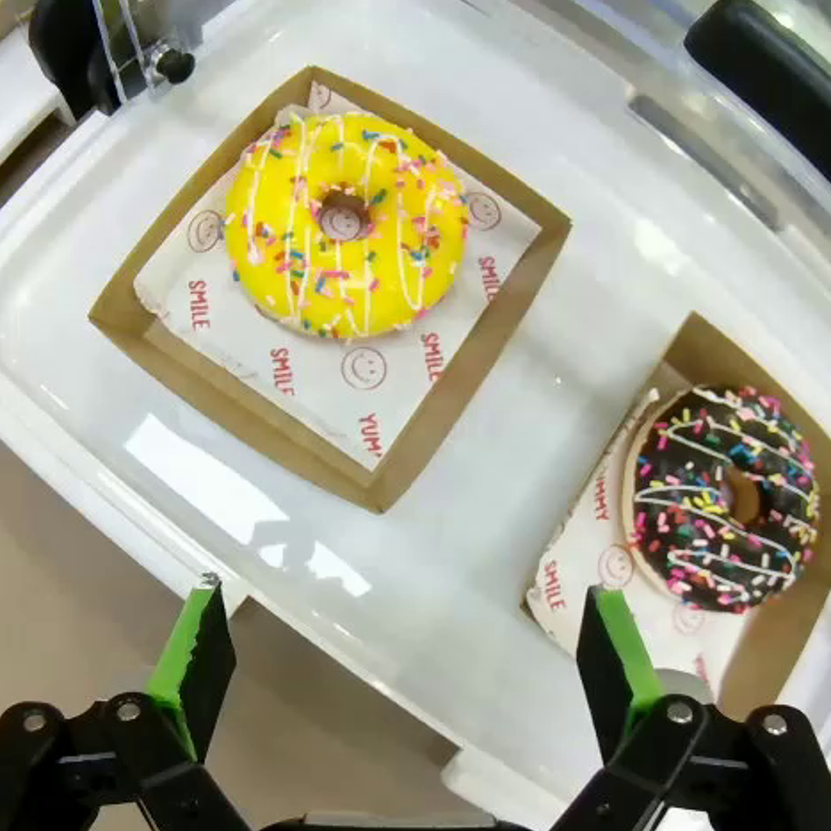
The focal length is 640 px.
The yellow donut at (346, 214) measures 9 cm across.
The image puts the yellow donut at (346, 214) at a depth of 24 cm.
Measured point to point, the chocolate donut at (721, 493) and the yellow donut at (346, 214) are 18 cm apart.
